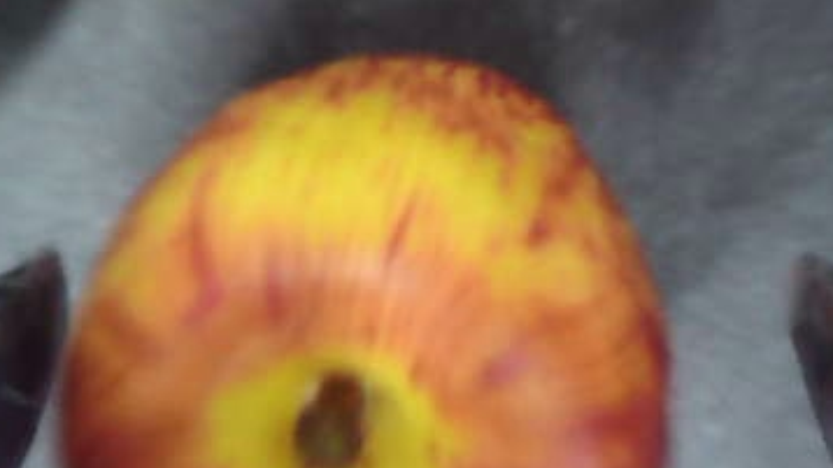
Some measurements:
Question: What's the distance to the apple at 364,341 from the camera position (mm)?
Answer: That's 103 millimetres.

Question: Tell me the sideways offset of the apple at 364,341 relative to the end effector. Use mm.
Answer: 7 millimetres to the left, approximately.

